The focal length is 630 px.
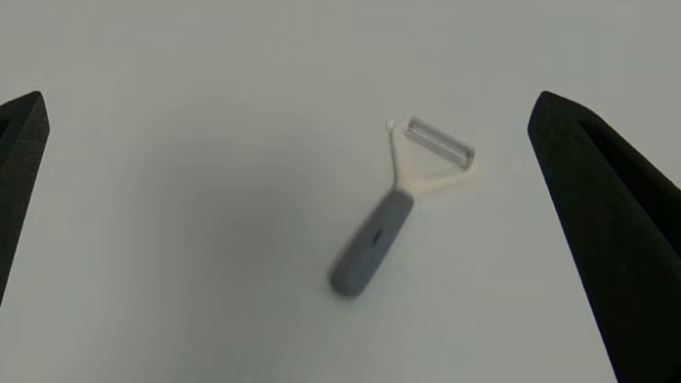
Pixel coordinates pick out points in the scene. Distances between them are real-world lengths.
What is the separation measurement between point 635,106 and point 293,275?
0.302 metres

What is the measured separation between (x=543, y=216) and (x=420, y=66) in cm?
14.9

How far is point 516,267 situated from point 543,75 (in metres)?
0.167

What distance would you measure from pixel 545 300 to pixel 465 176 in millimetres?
101

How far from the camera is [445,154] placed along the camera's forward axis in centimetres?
50.0

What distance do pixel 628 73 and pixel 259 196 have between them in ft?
1.035

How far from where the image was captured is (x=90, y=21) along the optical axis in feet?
1.700

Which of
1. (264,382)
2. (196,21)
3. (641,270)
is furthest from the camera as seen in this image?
(196,21)

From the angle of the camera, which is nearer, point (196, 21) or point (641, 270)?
point (641, 270)

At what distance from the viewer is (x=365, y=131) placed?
19.75 inches

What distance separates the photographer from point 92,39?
1.676 feet

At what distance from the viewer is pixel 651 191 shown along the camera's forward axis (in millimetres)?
109

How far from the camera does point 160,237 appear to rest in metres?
0.449

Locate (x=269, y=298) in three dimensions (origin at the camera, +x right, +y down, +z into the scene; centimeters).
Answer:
(-5.1, 7.3, 44.1)

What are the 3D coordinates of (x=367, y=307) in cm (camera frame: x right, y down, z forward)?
(1.6, 7.8, 44.7)

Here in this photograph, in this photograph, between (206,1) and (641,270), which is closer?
(641,270)

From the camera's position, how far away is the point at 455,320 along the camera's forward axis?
450mm

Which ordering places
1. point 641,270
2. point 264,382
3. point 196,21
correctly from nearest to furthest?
point 641,270
point 264,382
point 196,21

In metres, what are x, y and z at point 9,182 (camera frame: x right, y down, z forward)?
(-0.056, -0.001, 0.099)

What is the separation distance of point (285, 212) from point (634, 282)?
0.375 meters

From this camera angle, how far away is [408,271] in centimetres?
46.1

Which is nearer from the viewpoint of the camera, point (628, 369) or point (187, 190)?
point (628, 369)

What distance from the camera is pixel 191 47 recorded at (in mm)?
517
